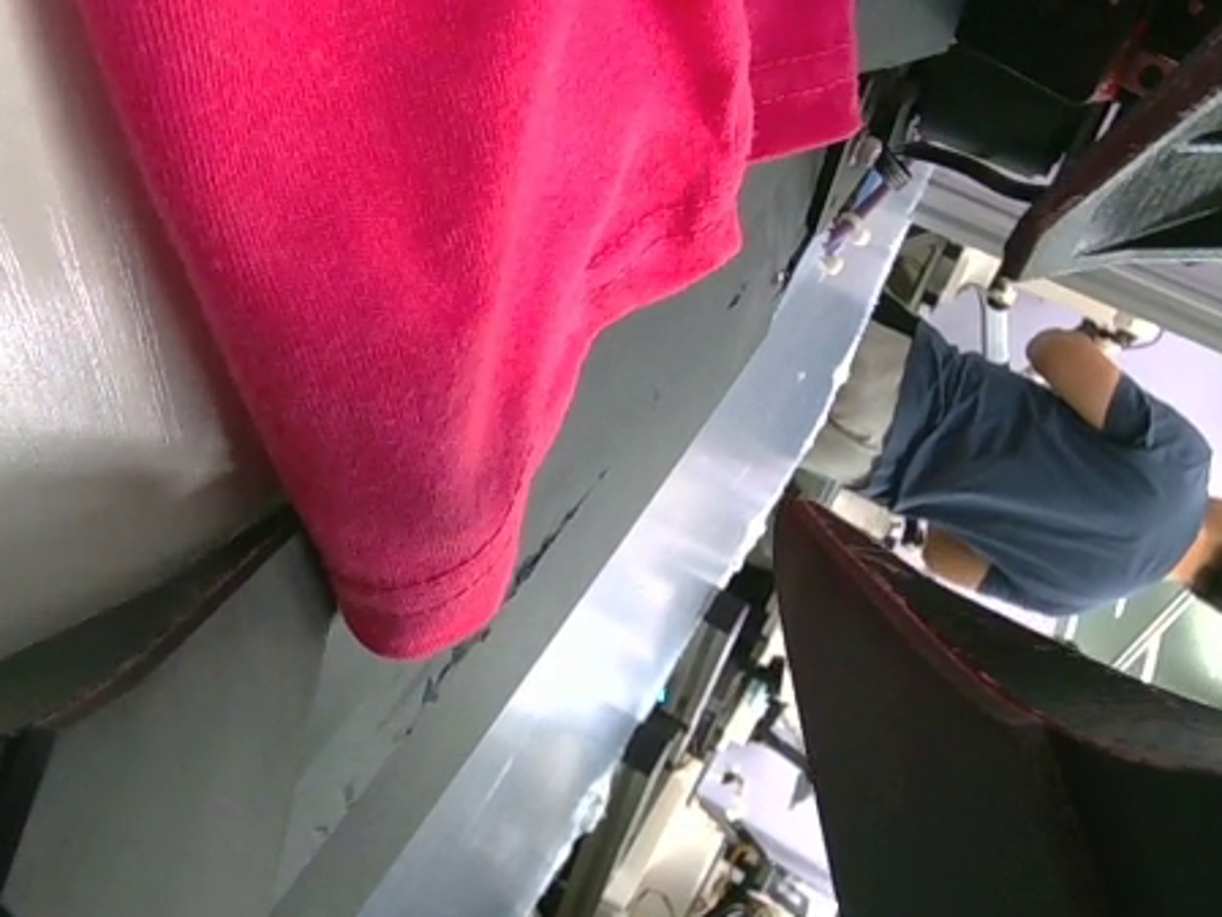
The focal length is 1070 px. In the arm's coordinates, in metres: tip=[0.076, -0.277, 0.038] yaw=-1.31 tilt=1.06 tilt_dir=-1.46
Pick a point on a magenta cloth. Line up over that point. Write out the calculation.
Magenta cloth: pixel (461, 12)
Going straight down, the gripper lands at: (514, 501)
Offset right in the image ≈ 0.013 m (as if seen from straight overhead; perspective puts the point's pixel left of the landing spot)
Offset up in the image ≈ 0.070 m
Image right, in the arm's axes = (cos(yaw), sin(yaw)) = (cos(-1.31), sin(-1.31)) = (0.258, -0.966)
Image up, in the arm's axes = (-sin(yaw), cos(yaw)) = (0.966, 0.258)
Move = offset right × image right + offset up × image up = 0.013 × (0.258, -0.966) + 0.070 × (0.966, 0.258) = (0.071, 0.006) m
Goal = tip + move = (0.076, -0.277) + (0.071, 0.006) = (0.147, -0.271) m
Length of the move = √(0.071² + 0.006²) = 0.071 m
Already lined up (within 0.02 m)? 0.071 ≥ 0.02, so no
